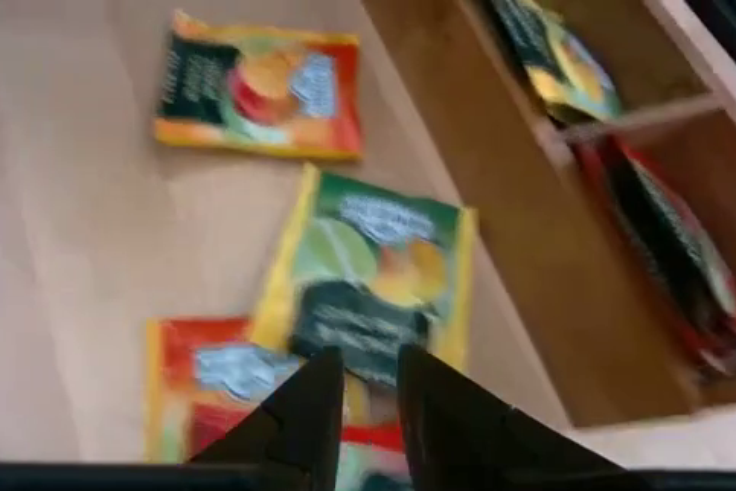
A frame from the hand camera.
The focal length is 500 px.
Expressed in the hand's own frame, the displacement to the orange sachet at 259,89 is 3.6 centimeters to the left, 6.0 centimeters up and 10.3 centimeters forward.
The green sachet at 363,287 sits 15.9 centimeters from the camera.
